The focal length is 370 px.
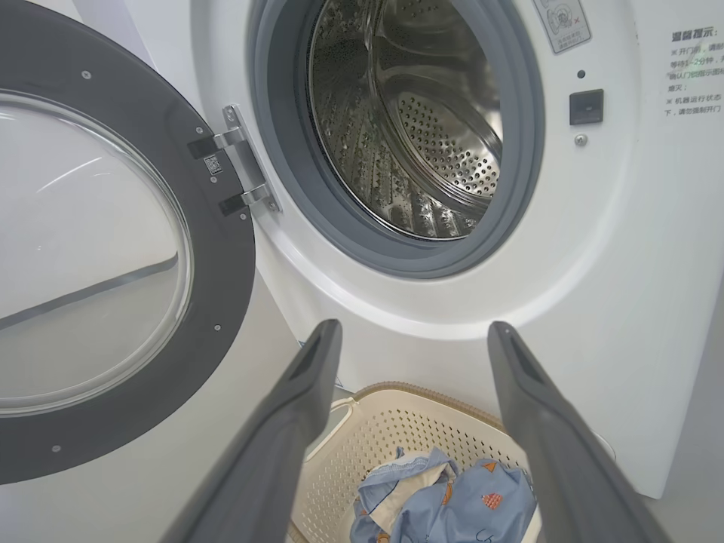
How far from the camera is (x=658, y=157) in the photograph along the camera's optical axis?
230 mm

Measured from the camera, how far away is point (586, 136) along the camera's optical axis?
268 mm

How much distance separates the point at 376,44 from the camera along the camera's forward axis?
2.323 ft

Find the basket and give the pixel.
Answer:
[388, 438]

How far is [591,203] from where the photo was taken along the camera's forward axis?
0.29 metres

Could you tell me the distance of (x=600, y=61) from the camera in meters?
0.24

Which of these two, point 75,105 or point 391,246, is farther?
point 391,246

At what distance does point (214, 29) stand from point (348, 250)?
0.938 ft

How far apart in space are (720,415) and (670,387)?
30.5 cm

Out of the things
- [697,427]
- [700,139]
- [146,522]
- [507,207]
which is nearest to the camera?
[700,139]

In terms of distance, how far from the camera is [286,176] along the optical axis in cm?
50.3

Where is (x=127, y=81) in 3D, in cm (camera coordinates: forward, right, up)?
(41.2, -23.8, 19.2)

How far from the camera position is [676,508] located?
0.39 m

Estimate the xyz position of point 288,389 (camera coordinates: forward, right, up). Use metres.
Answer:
(0.084, -0.017, -0.027)

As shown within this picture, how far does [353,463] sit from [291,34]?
21.70 inches

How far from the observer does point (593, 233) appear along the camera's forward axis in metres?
0.29

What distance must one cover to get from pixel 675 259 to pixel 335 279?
41.2 cm

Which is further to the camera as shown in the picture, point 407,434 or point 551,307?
point 407,434
